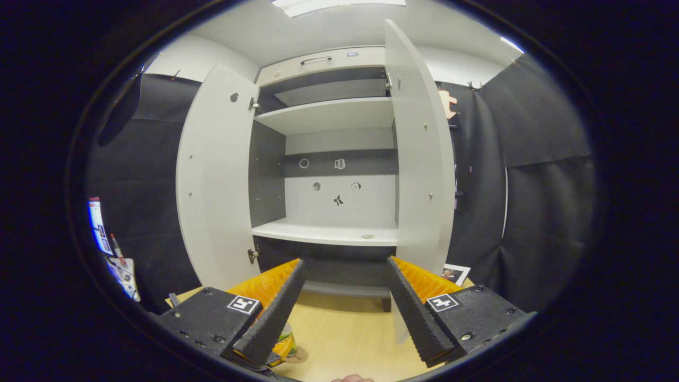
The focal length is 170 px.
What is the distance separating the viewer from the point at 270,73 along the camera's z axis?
434mm

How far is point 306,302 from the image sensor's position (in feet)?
1.82

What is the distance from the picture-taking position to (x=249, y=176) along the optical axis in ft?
1.70

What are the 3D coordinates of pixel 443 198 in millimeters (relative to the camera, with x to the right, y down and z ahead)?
(99, 3, 143)

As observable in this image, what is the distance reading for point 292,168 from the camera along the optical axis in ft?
2.52

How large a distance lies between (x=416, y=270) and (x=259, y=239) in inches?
23.90

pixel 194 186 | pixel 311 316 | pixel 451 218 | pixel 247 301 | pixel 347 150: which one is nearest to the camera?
pixel 247 301

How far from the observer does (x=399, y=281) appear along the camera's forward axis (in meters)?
0.11

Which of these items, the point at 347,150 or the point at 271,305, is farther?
the point at 347,150

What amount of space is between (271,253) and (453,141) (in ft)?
3.68

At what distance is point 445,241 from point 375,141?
608 mm

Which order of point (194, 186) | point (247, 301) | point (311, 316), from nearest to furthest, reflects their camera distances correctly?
point (247, 301) → point (194, 186) → point (311, 316)

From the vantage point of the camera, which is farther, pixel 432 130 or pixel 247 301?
pixel 432 130

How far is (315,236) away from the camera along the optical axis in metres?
0.48

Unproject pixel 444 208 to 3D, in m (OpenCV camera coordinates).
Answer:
(0.101, 0.015, 0.143)

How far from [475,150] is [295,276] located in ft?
3.44

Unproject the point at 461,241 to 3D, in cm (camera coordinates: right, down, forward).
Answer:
(71.3, 31.3, 79.0)

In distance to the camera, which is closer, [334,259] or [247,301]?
[247,301]

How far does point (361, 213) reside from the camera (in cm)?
72.0

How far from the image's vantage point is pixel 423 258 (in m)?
0.19

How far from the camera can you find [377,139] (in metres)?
0.66

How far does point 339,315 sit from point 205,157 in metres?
0.72

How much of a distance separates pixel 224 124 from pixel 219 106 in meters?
0.07
